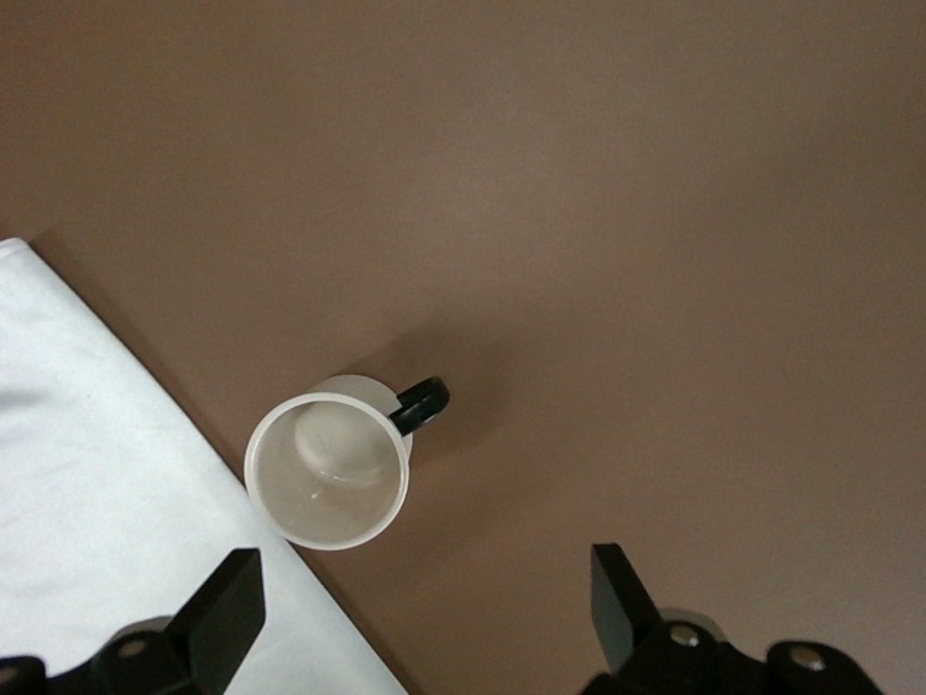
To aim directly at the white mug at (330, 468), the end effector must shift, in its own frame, down.
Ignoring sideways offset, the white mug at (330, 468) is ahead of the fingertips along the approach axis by 24.8 centimetres.
